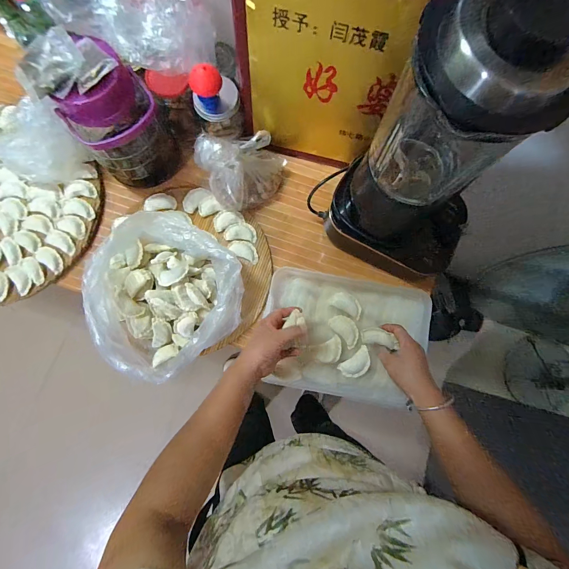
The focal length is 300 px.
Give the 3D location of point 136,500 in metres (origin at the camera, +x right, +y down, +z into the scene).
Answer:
(-0.166, 0.241, 0.331)

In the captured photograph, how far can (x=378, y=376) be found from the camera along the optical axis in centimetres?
56.8

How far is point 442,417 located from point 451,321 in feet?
2.812

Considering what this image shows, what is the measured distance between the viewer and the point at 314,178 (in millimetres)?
661

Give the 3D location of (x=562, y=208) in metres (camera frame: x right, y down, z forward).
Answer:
(0.583, -0.160, 0.622)

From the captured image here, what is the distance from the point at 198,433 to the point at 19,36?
797 millimetres

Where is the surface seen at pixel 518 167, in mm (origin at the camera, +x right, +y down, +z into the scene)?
(505, -254, 642)

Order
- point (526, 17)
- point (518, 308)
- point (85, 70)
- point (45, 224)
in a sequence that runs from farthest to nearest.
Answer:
point (518, 308) > point (45, 224) > point (85, 70) > point (526, 17)

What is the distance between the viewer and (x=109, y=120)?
18.65 inches

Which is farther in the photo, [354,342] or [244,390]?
[354,342]

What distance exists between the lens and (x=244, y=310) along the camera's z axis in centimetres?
61.3

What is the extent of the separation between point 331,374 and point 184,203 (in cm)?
47.2

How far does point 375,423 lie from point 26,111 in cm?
141.0

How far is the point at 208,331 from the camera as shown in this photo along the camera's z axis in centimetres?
52.6

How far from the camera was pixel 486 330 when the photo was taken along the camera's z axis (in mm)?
1180

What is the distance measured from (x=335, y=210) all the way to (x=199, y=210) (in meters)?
0.290

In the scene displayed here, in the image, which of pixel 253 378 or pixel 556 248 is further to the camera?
pixel 556 248

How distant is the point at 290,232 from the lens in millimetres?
652

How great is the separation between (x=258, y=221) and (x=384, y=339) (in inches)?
13.91

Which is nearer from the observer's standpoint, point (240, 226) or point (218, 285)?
point (218, 285)

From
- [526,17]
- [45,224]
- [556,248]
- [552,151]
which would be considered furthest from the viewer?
[556,248]

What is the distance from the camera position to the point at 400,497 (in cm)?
26.6

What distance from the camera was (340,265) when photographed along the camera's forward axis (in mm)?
631
